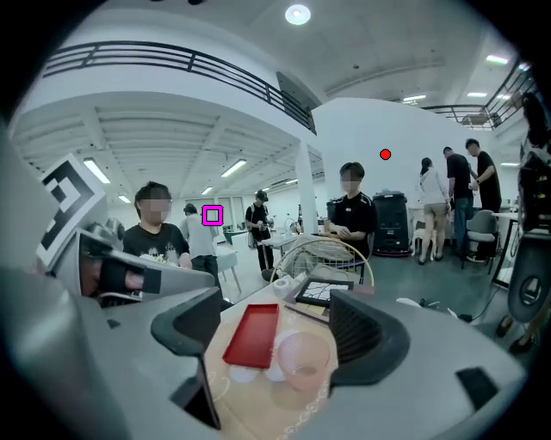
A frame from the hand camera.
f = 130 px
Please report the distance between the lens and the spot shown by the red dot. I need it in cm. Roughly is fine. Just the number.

182

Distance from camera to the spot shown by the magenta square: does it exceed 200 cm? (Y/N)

Y

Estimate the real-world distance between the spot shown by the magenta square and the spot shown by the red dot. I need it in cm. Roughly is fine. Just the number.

551

